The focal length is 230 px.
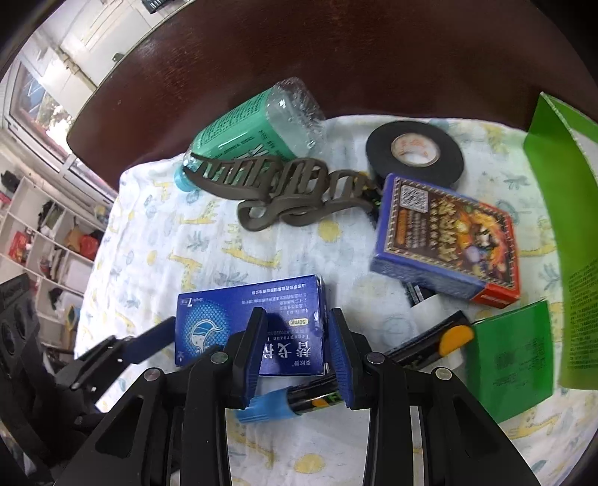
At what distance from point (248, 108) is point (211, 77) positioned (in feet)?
0.217

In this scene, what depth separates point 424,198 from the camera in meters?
0.110

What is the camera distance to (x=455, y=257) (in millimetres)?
93

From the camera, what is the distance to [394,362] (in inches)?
2.90

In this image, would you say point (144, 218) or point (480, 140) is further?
point (144, 218)

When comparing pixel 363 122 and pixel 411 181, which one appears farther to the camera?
pixel 363 122

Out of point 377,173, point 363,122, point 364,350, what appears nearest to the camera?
point 364,350

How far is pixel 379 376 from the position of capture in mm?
68

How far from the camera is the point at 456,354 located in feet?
0.288

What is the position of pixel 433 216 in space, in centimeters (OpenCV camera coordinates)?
(7.0, -2.0, 10.5)

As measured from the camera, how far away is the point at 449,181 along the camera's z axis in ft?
0.388

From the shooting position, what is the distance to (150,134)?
0.663 ft

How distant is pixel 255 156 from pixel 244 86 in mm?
75

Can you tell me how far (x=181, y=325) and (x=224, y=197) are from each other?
9.3cm

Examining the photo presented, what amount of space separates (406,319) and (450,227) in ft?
0.181

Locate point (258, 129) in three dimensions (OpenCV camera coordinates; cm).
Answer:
(-2.5, -7.9, 12.8)

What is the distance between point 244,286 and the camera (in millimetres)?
137

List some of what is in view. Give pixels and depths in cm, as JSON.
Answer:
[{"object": "blue cap", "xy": [283, 405], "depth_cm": 10.0}, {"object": "black tape roll", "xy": [415, 151], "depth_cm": 13.4}, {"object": "purple card box", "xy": [447, 243], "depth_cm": 9.7}]
